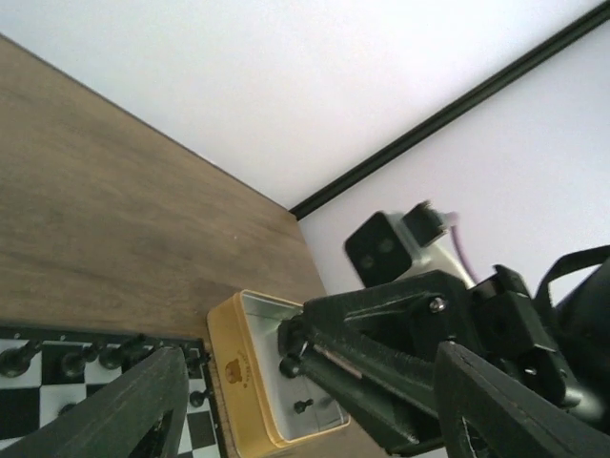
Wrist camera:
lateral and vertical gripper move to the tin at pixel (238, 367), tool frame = Left by 80 millimetres / down by 246 millimetres
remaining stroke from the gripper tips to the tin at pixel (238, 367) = 247 millimetres
